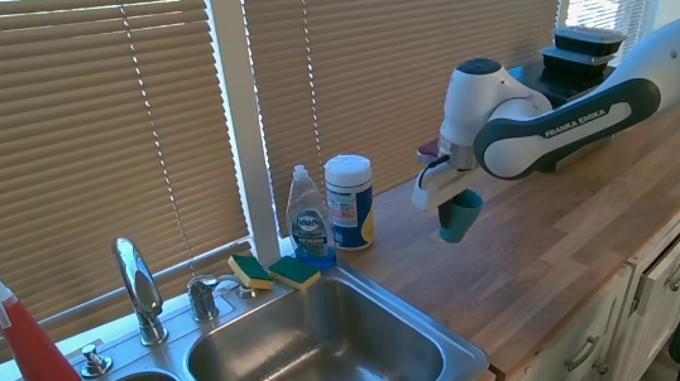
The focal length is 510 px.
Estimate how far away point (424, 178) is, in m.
0.879
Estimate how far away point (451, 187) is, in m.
0.937
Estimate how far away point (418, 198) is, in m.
0.909
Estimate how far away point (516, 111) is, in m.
0.775
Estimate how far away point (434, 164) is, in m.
0.877
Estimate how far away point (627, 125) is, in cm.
68.3
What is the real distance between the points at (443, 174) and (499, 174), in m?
0.142
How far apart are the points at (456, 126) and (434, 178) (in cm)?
9.6
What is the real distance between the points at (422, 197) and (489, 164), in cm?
17.1
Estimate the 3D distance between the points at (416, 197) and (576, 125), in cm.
31.3
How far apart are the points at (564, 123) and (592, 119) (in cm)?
3.6
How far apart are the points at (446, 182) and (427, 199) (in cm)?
5.1
